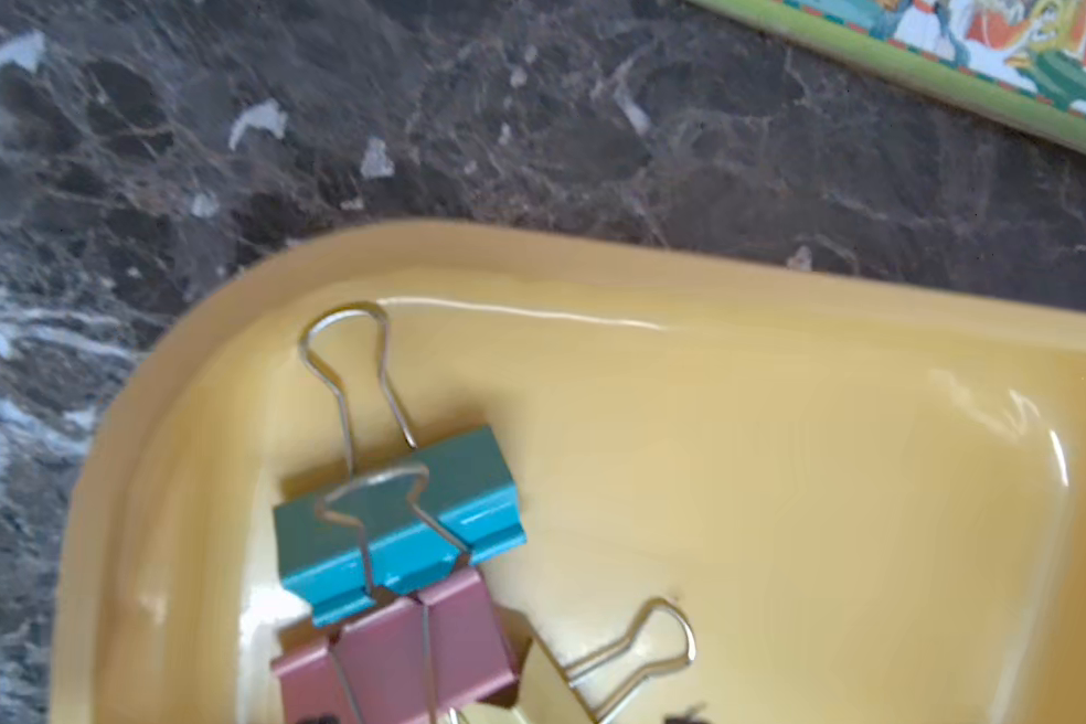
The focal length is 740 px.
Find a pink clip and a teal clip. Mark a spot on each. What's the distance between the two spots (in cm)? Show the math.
Pink clip: pixel (383, 657), depth ≈ 16.4 cm
Teal clip: pixel (375, 532), depth ≈ 15.1 cm
Offset across the image ≈ 2.9 cm
Depth offset = 16.4 - 15.1 = 1.3 cm
Straight-line distance = √(offset across the image² + depth offset²) = √(2.9² + 1.3²) = 3.2 cm
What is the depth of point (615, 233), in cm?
17.0
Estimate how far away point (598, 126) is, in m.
0.165
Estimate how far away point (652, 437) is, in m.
0.177
